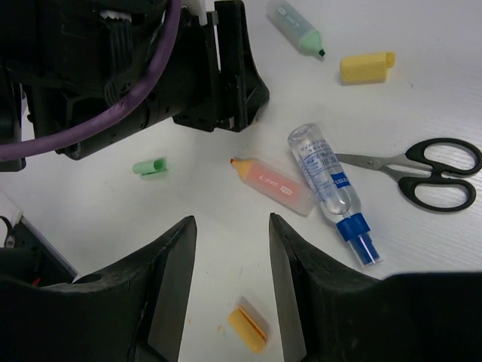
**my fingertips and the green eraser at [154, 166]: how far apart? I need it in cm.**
Around 24.9 cm

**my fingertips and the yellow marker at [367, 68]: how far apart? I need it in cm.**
Around 20.3 cm

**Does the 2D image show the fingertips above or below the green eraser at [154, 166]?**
Below

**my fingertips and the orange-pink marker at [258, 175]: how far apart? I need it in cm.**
Around 15.5 cm

